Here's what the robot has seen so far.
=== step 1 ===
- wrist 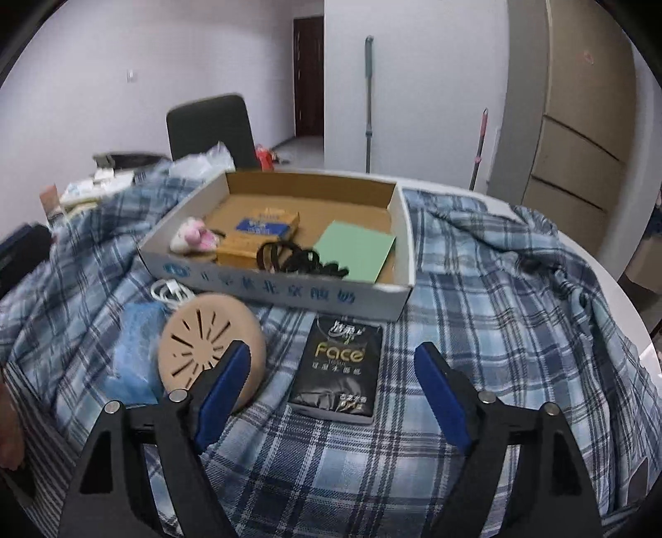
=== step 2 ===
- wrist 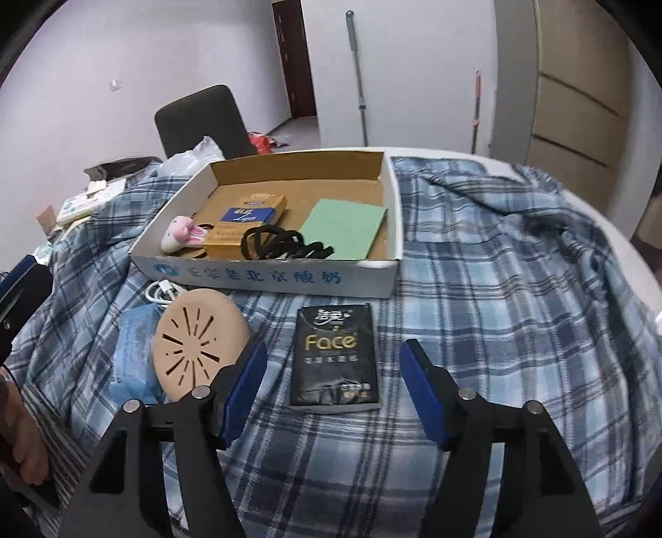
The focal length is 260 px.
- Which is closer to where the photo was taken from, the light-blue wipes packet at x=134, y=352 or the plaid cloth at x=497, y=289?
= light-blue wipes packet
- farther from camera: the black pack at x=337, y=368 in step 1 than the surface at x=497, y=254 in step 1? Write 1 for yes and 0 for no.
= 0
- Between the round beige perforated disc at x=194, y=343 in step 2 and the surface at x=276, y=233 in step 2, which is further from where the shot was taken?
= surface at x=276, y=233 in step 2
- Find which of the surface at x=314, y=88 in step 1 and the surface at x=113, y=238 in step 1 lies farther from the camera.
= surface at x=314, y=88 in step 1
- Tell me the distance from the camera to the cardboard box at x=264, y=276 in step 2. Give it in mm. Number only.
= 178
